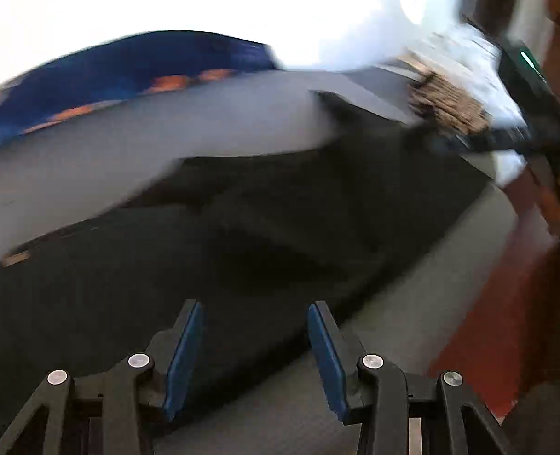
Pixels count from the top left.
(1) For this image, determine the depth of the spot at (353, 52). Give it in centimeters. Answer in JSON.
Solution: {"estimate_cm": 75.2}
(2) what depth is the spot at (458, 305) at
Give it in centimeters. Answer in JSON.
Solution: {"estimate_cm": 25.8}
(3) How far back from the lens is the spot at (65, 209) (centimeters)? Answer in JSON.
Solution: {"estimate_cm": 24.6}
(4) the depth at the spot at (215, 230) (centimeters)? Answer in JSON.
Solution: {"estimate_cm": 26.2}
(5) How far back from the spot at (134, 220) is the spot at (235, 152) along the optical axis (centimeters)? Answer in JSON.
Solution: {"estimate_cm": 11.3}
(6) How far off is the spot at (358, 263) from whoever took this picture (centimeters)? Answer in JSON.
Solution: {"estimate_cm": 26.9}
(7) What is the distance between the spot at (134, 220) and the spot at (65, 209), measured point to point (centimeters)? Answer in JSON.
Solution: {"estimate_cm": 9.6}
